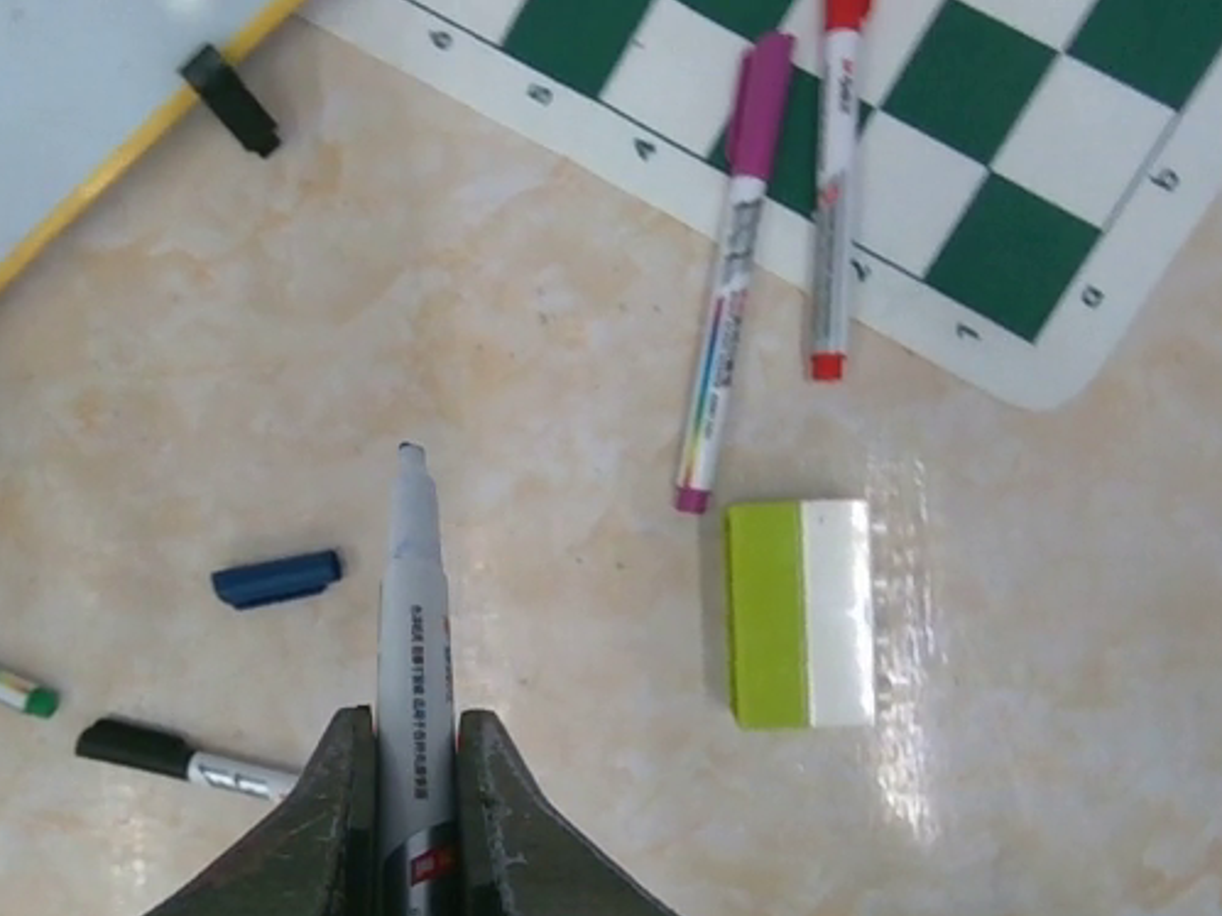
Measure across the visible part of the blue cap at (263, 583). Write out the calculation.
Real size ≈ 4.3 cm
Opposite edges: (216, 593), (341, 568)
Apparent size = √((341 − 216)² + (593 − 568)²) = 127 px
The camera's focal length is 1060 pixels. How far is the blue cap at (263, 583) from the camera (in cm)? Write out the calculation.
Depth = focal length × real size / apparent size = 1060 × 4.3 / 127 = 35.9 cm
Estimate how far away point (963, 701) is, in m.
0.318
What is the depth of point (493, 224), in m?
0.335
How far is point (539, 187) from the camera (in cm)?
33.2
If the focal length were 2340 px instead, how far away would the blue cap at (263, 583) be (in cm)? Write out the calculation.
Depth = focal length × real size / apparent size = 2340 × 4.3 / 127 = 79.2 cm
